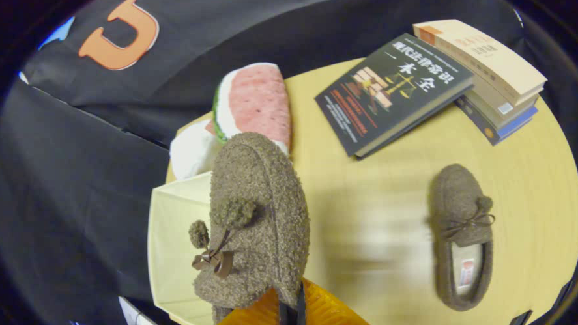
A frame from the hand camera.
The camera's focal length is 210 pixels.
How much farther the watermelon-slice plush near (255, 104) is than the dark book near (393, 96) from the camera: 3.2 in.
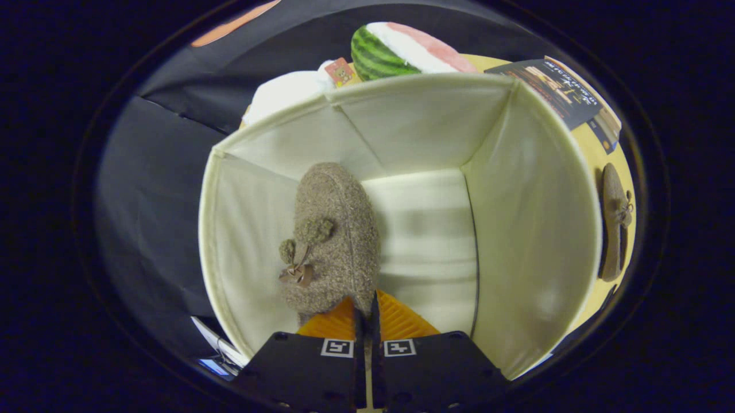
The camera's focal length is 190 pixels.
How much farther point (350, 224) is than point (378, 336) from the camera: 1.8 in.
